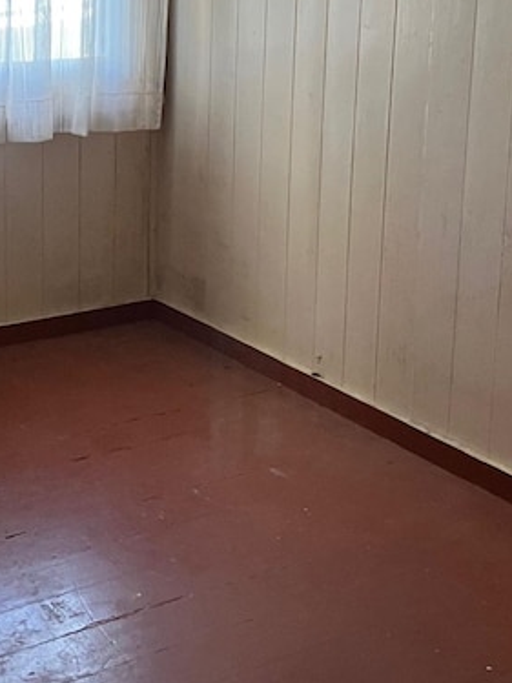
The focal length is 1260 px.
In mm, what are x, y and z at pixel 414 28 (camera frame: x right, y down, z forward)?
(402, -790, 3156)

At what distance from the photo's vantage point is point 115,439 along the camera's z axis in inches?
134

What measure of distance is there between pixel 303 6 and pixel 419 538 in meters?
1.47

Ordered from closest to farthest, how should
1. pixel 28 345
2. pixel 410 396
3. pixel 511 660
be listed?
pixel 511 660 → pixel 410 396 → pixel 28 345

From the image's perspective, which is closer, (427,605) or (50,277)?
(427,605)

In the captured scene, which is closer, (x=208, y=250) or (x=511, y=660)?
(x=511, y=660)

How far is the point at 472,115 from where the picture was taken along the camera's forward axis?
3061mm

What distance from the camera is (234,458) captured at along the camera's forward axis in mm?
3334

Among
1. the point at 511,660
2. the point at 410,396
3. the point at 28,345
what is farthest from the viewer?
the point at 28,345

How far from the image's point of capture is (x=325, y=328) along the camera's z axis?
144 inches

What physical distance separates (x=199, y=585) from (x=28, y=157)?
170cm

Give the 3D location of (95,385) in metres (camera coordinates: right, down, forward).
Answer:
(-0.48, 0.13, 3.76)

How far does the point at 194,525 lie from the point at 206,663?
535 millimetres

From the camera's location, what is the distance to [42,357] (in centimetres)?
396

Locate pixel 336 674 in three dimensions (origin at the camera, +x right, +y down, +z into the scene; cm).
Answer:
(14, 62, 248)

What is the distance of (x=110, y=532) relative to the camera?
9.66ft

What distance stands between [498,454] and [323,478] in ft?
1.41

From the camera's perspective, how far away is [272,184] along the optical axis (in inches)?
147

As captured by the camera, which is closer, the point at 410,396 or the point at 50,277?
the point at 410,396

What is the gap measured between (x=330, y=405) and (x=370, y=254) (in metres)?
0.48

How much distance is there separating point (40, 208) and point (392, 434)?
1.35 meters

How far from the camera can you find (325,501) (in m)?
3.13

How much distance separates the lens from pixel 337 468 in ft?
10.8
